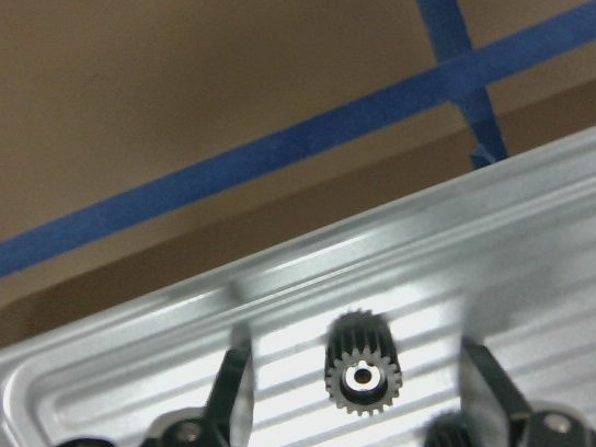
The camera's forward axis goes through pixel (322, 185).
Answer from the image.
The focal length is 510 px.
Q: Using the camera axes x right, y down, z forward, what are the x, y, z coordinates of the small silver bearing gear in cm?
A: (1.2, 5.2, 14.3)
